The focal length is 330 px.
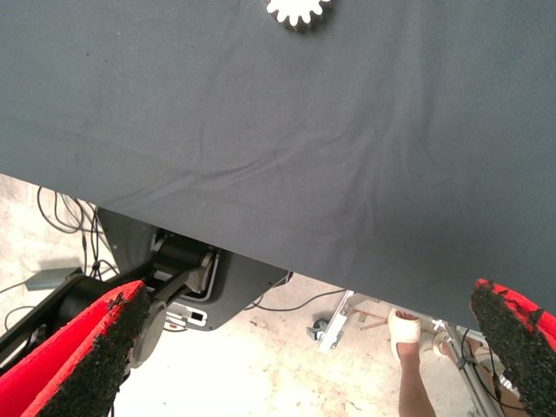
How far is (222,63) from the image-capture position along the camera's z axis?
0.292 m

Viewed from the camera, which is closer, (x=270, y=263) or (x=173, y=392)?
(x=270, y=263)

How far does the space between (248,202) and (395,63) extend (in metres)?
0.181

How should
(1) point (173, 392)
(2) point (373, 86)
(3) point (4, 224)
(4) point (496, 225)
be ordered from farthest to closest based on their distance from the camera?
(1) point (173, 392)
(3) point (4, 224)
(4) point (496, 225)
(2) point (373, 86)

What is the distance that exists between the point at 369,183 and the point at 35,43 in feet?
1.082

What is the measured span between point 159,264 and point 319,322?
0.709 meters

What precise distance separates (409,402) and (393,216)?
1.022 m

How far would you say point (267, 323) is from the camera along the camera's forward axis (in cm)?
139.1

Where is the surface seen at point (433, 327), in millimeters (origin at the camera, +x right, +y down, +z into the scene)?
(587, 484, 1291)

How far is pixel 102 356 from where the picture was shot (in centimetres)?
7.3

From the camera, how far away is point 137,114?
0.311 meters

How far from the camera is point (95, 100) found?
1.016 feet

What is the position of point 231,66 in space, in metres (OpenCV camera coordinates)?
(-0.046, -0.121, 0.293)

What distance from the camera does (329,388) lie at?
1.443 metres

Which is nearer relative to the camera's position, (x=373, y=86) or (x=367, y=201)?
(x=373, y=86)

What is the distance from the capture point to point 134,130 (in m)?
0.316

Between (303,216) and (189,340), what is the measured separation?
1.327 m

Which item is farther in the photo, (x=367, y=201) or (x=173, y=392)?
(x=173, y=392)

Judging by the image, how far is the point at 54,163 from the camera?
0.333 metres

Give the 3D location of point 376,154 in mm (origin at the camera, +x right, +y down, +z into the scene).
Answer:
(85, -45, 304)

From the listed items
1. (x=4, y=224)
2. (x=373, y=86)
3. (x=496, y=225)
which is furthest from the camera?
(x=4, y=224)

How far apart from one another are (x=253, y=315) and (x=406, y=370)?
0.615 metres

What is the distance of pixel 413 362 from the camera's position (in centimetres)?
121.8
